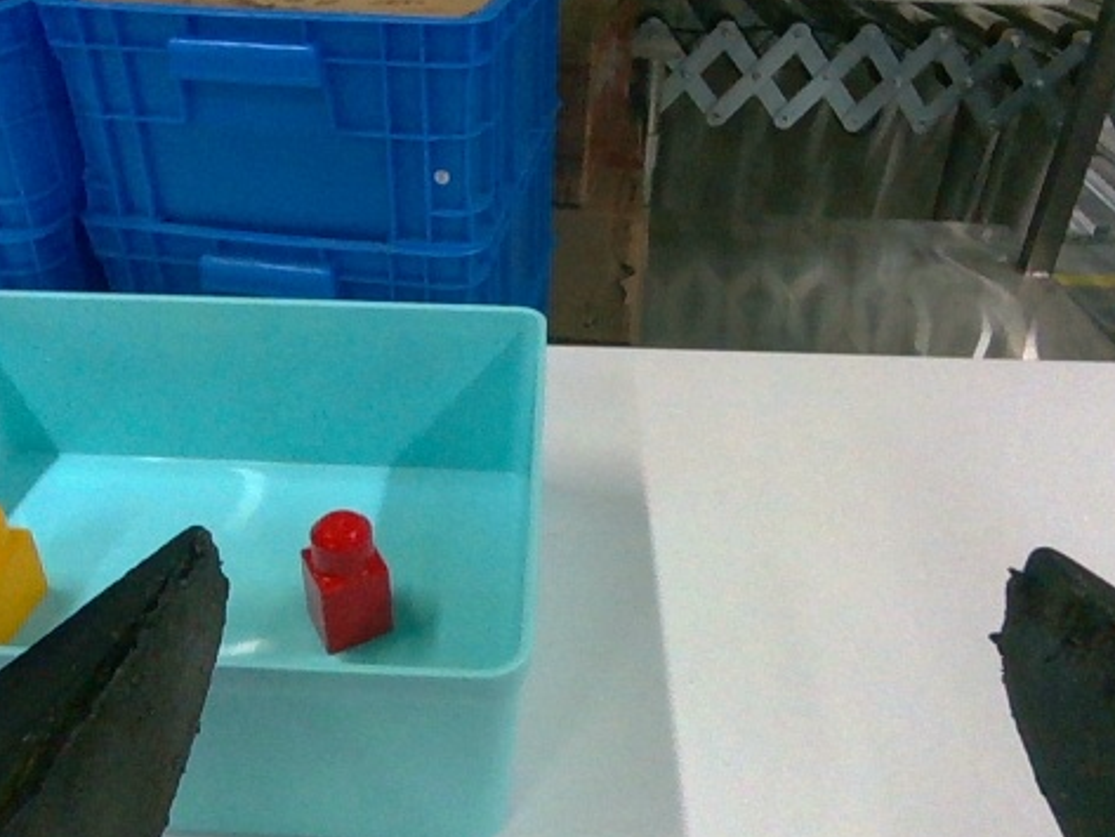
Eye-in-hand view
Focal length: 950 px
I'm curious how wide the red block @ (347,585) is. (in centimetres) around 3.4 cm
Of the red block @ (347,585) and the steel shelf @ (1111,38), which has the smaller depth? the red block
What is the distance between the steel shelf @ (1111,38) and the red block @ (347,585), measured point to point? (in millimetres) around 1220 mm
